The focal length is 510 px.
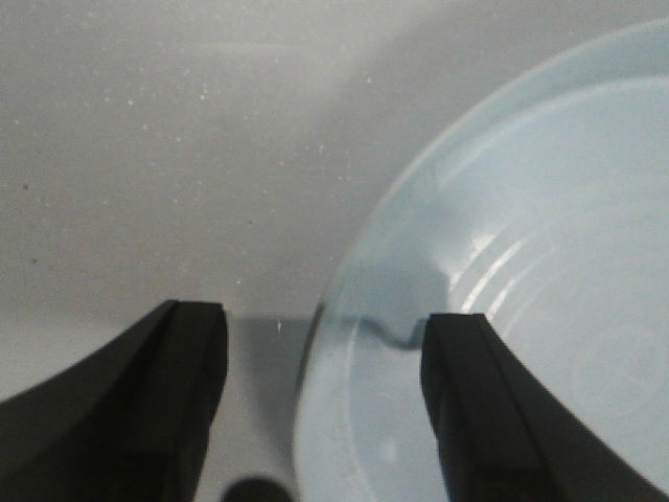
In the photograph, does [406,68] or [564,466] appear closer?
[564,466]

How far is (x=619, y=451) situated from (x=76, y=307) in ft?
0.529

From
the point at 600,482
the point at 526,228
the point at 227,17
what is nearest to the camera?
the point at 600,482

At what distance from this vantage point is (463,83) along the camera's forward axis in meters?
0.124

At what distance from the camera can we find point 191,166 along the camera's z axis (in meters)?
0.121

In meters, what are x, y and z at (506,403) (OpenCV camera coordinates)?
(0.028, 0.029, 0.085)

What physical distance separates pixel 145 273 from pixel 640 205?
128 mm

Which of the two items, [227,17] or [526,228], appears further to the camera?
[526,228]

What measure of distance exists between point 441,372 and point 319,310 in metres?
0.044

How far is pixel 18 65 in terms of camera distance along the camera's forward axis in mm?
112

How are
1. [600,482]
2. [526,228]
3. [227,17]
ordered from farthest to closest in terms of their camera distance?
1. [526,228]
2. [227,17]
3. [600,482]

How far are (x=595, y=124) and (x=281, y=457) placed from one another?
0.122 m

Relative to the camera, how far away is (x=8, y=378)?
0.423ft

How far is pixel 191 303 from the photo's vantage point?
11.0 cm

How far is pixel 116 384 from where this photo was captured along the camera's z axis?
3.11 inches

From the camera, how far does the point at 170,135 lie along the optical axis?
11.9 centimetres

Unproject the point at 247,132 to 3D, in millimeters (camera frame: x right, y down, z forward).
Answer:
(-21, -23, 121)

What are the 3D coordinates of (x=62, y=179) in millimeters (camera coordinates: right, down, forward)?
(-63, -11, 119)

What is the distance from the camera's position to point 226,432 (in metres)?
0.141

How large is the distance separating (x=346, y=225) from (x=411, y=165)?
22mm

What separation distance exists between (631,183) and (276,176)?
9.2cm

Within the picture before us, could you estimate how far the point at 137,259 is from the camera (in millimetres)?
125

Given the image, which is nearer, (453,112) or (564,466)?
(564,466)
